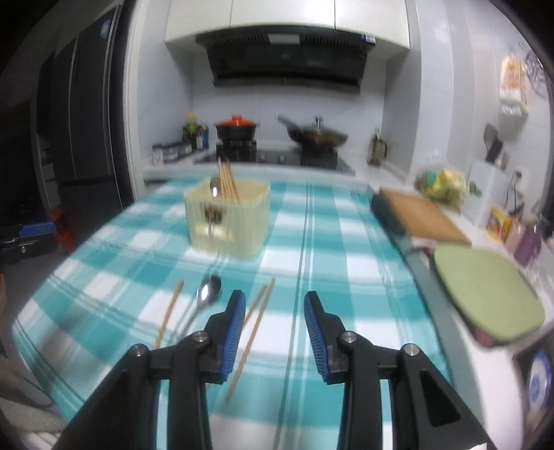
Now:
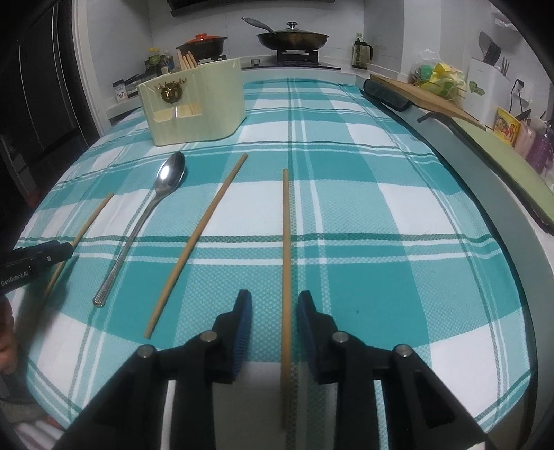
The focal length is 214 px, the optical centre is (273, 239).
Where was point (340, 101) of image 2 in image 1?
[348, 220]
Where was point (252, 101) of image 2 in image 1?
[275, 214]
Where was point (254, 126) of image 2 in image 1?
[273, 252]
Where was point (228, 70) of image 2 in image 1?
[260, 209]
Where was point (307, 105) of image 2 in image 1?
[319, 228]
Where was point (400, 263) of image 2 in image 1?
hidden
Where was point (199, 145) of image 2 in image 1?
[229, 262]
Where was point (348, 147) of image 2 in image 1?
[342, 286]
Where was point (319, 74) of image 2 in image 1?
[335, 180]
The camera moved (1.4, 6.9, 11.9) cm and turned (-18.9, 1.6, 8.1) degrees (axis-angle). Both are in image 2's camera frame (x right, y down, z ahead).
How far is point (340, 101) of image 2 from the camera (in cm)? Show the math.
In image 1: (348, 220)
Lens distortion: too large to triangulate
Estimated depth: about 43.3 cm
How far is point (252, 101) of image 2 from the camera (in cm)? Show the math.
In image 1: (275, 214)
Lens distortion: too large to triangulate
Estimated depth: about 43.4 cm
